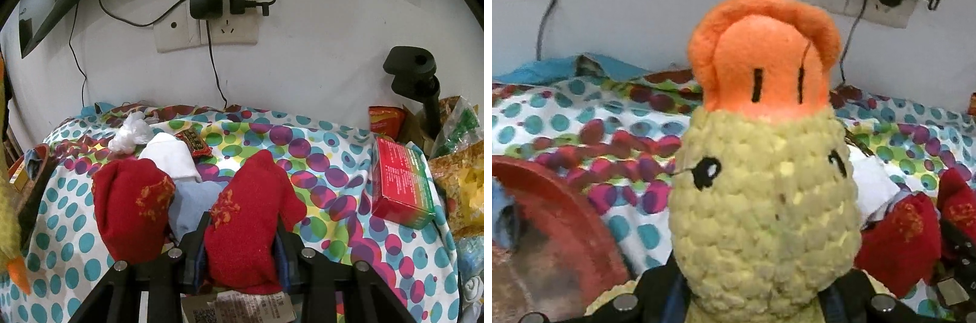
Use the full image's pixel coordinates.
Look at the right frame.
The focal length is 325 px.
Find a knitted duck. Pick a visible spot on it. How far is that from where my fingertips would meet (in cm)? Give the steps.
Where the fingertips would meet: at (753, 237), depth ≈ 13.1 cm
Knitted duck: at (765, 238), depth ≈ 7.8 cm
Ahead = object depth - fingertip depth = 7.8 - 13.1 = -5.3 cm
Right of the fingertips ≈ 0.3 cm
Down from the fingertips ≈ -1.4 cm
Total distance = √(ahead² + right² + down²) = √((-5.3)² + 0.3² + (-1.4)²) = 5.5 cm
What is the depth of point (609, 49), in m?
0.36
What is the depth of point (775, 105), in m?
0.08
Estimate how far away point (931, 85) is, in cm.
42.5
